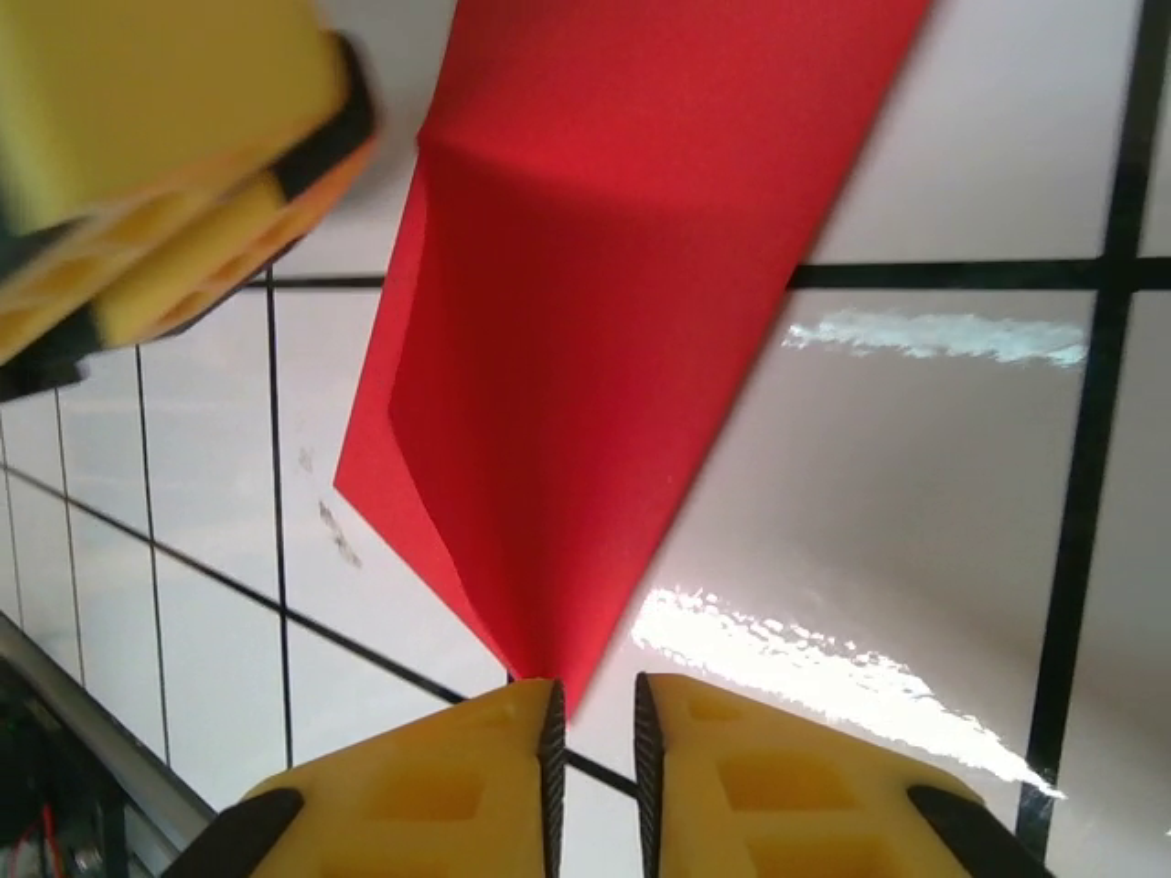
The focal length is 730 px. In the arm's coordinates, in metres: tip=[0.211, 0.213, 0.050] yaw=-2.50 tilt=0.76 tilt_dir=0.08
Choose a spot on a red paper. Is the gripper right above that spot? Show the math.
Red paper: at (632, 169)
Going straight down, the gripper lands at: (748, 626)
Offset right in the picture ≈ -0.021 m
Offset up in the picture ≈ 0.081 m
Picture right, in the arm's axes = (cos(yaw), sin(yaw)) = (cos(-2.50), sin(-2.50)) = (-0.801, -0.598)
Picture up, in the arm's axes = (-sin(yaw), cos(yaw)) = (0.598, -0.801)
Move = offset right * picture right + offset up * picture up = -0.021 * (-0.801, -0.598) + 0.081 * (0.598, -0.801) = (0.065, -0.052) m
Goal = tip + move = (0.211, 0.213) + (0.065, -0.052) = (0.276, 0.161) m
Distance to move = sqrt(0.065^2 + (-0.052)^2) = 0.083 m
Lined up (within 0.02 m)? 0.083 >= 0.02, so no
